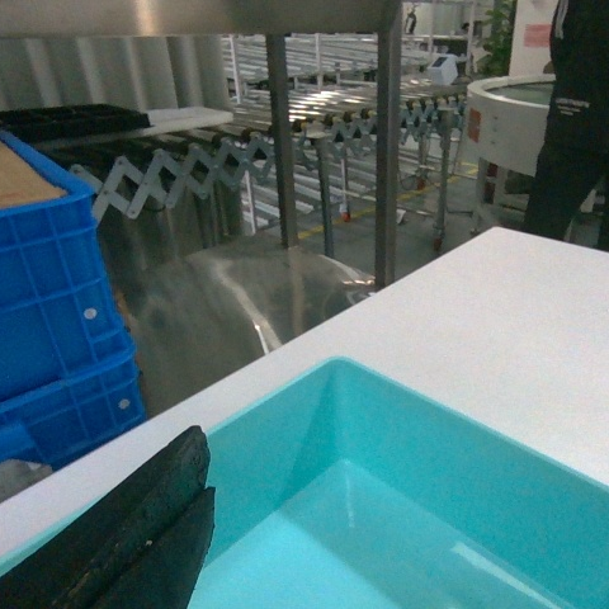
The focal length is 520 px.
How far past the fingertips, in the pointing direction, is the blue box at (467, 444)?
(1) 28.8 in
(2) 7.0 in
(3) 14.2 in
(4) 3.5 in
2
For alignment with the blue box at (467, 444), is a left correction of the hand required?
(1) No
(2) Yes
1
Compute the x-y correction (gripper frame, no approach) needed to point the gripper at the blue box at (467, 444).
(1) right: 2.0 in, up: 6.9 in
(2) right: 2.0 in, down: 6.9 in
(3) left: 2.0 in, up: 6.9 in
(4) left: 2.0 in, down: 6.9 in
2
